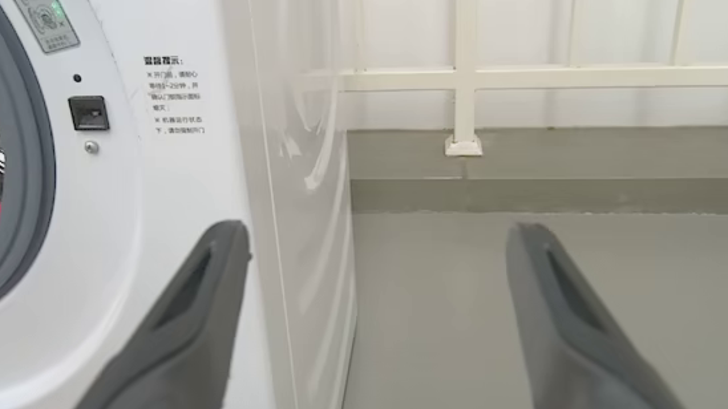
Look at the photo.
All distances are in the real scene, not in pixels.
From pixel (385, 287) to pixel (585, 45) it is 0.68 m.
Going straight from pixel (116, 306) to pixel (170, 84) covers 0.17 m.
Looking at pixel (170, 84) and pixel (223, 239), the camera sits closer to pixel (223, 239).
